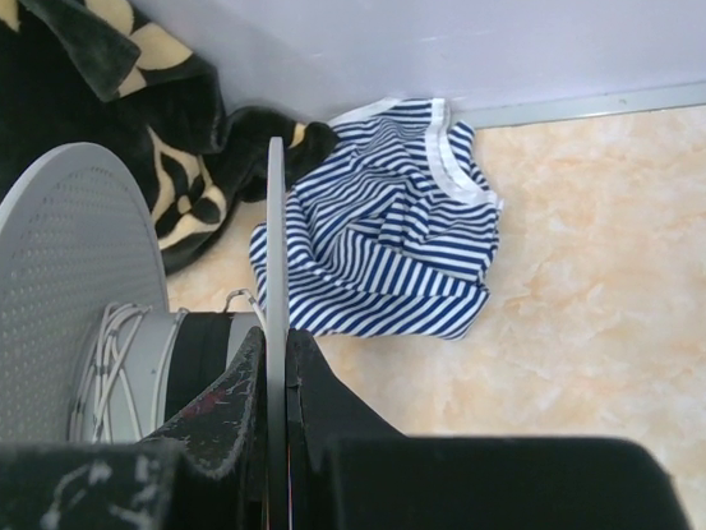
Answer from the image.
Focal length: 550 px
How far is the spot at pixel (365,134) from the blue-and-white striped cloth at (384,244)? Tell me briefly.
Around 13.5 cm, point to point.

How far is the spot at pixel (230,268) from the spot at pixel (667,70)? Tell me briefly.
Around 44.9 cm, point to point.

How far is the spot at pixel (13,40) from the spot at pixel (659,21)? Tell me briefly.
Around 51.1 cm, point to point.

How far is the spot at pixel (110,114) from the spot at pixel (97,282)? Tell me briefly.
Around 34.0 cm, point to point.

